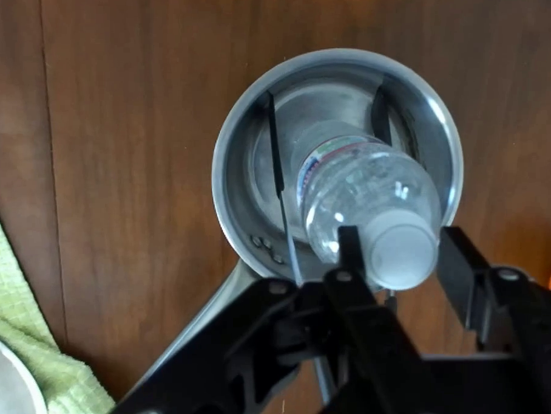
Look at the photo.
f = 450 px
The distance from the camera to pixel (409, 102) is 28.2 centimetres.
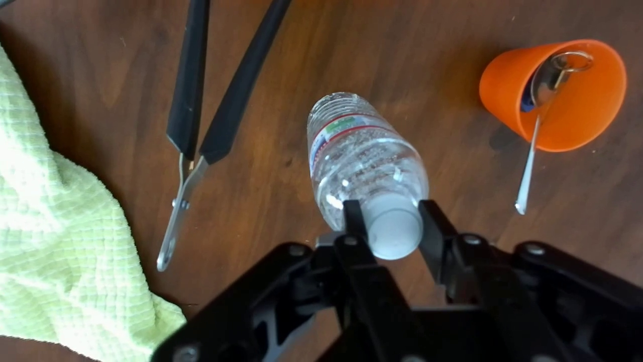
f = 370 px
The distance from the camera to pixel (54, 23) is 28.9 centimetres.
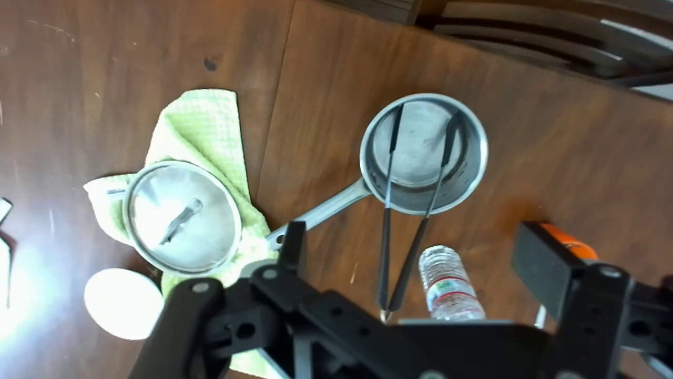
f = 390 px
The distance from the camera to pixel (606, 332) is 8.4 centimetres.
